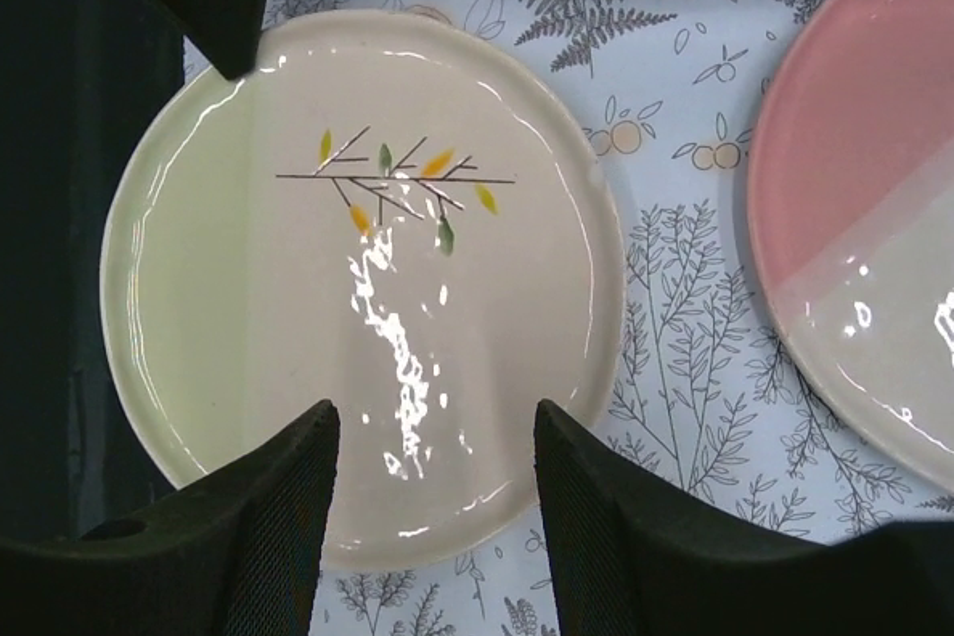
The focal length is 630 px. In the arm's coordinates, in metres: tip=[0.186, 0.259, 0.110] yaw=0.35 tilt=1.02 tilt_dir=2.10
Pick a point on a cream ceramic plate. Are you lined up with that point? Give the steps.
Cream ceramic plate: at (370, 225)
Spot straight below the gripper: (501, 413)
Gap right in the image ≈ -0.049 m
Gap up in the image ≈ 0.072 m
Image right, in the arm's axes = (cos(yaw), sin(yaw)) = (cos(0.35), sin(0.35)) = (0.939, 0.343)
Image up, in the arm's axes = (-sin(yaw), cos(yaw)) = (-0.343, 0.939)
Move = gap right × image right + gap up × image up = -0.049 × (0.939, 0.343) + 0.072 × (-0.343, 0.939) = (-0.071, 0.051) m
Goal = tip + move = (0.186, 0.259) + (-0.071, 0.051) = (0.115, 0.310) m
Distance to move = √((-0.071)² + 0.051²) = 0.087 m
Lined up (within 0.02 m)? 0.087 ≥ 0.02, so no
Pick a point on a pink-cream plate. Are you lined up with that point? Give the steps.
Pink-cream plate: at (852, 158)
Spot straight below the gripper: (501, 413)
Gap right in the image ≈ 0.119 m
Gap up in the image ≈ 0.085 m
Image right, in the arm's axes = (cos(yaw), sin(yaw)) = (cos(0.35), sin(0.35)) = (0.939, 0.343)
Image up, in the arm's axes = (-sin(yaw), cos(yaw)) = (-0.343, 0.939)
Move = gap right × image right + gap up × image up = 0.119 × (0.939, 0.343) + 0.085 × (-0.343, 0.939) = (0.083, 0.121) m
Goal = tip + move = (0.186, 0.259) + (0.083, 0.121) = (0.269, 0.380) m
Distance to move = √(0.083² + 0.121²) = 0.147 m
Lined up (within 0.02 m)? 0.147 ≥ 0.02, so no
